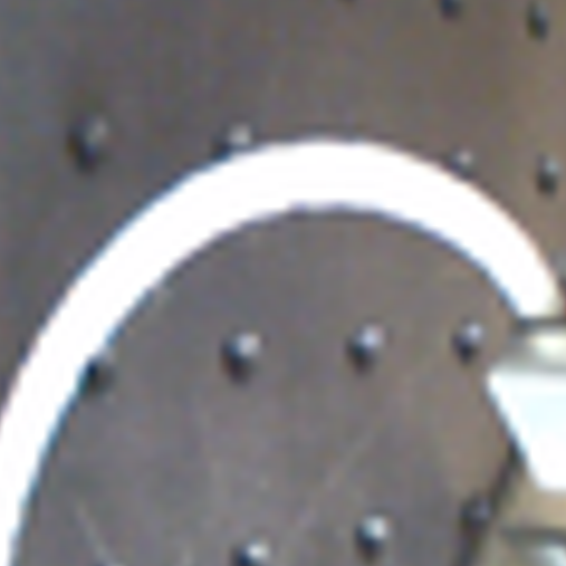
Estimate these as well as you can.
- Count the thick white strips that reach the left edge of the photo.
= One
- The point at 91,43 or the point at 465,426: which one is nearer the camera?
= point at 91,43
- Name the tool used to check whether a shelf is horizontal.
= A spirit level
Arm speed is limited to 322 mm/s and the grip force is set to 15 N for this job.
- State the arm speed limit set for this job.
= 322 mm/s
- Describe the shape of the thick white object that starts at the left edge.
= A curved arch
- what depth is the black pegboard at 14,43 at
Use millimetres. Digits only.
= 139
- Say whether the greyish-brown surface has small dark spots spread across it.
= Yes, small dark spots are spread across the surface.
